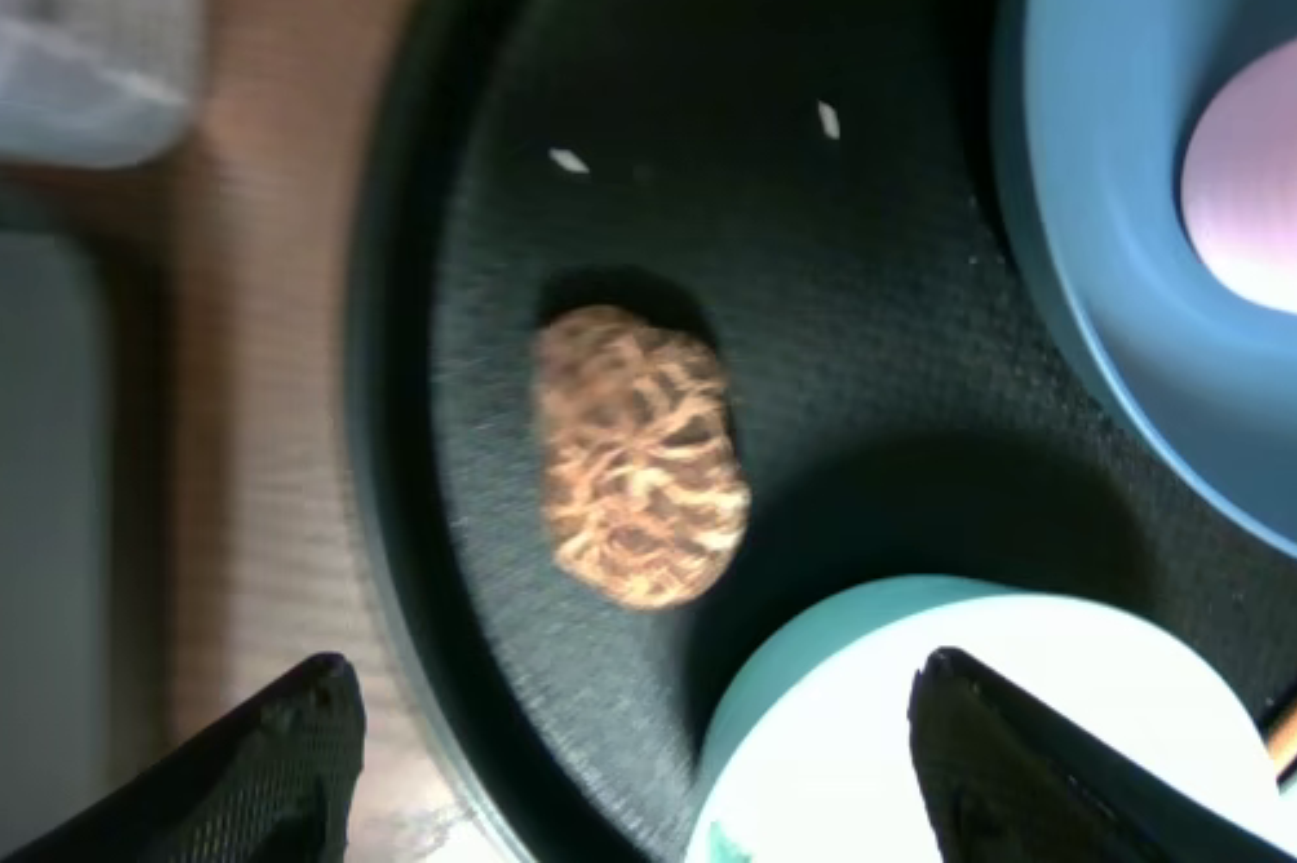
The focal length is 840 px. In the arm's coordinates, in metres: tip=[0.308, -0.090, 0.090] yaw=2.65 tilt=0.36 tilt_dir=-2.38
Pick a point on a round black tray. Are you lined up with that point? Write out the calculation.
Round black tray: pixel (647, 50)
Spot straight below the gripper: (591, 531)
Error right in the image ≈ 0.013 m
Error up in the image ≈ 0.097 m
Image right, in the arm's axes = (cos(yaw), sin(yaw)) = (cos(2.65), sin(2.65)) = (-0.882, 0.472)
Image up, in the arm's axes = (-sin(yaw), cos(yaw)) = (-0.472, -0.882)
Move = error right × image right + error up × image up = 0.013 × (-0.882, 0.472) + 0.097 × (-0.472, -0.882) = (-0.057, -0.079) m
New position = tip + move = (0.308, -0.090) + (-0.057, -0.079) = (0.251, -0.169) m
Distance to move = √((-0.057)² + (-0.079)²) = 0.097 m
Lined up (within 0.02 m)? 0.097 ≥ 0.02, so no
